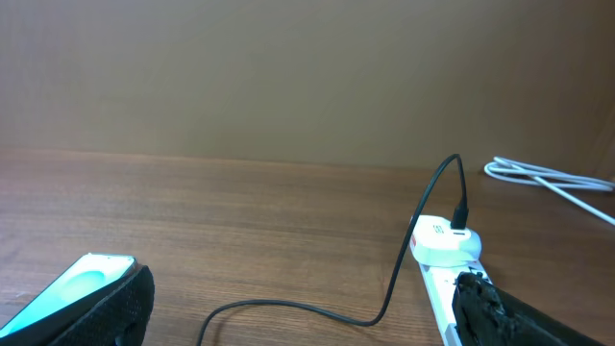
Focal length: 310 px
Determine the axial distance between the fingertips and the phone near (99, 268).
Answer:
Looks like 197 mm.
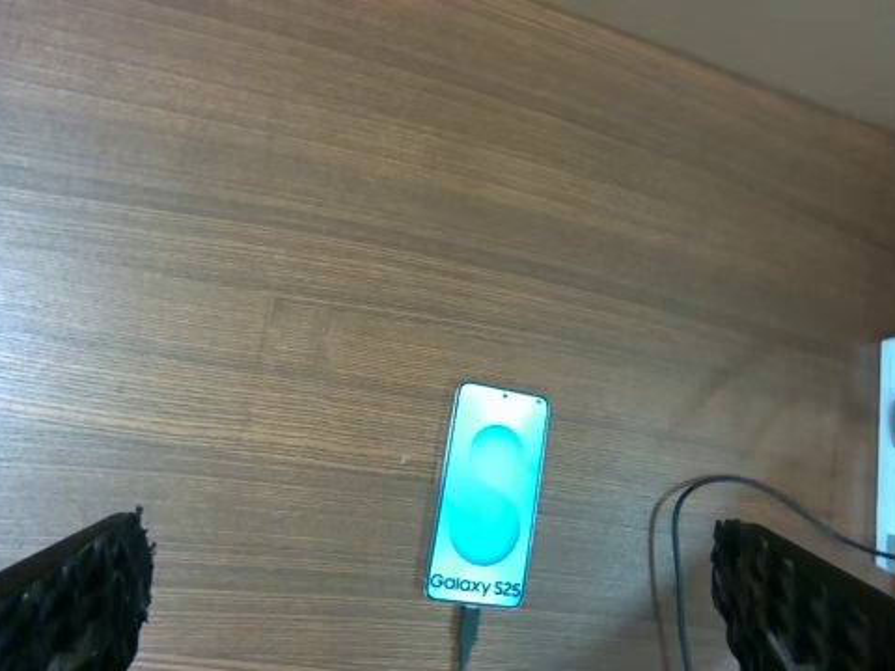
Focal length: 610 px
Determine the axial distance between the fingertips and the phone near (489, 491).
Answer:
Looks like 255 mm.
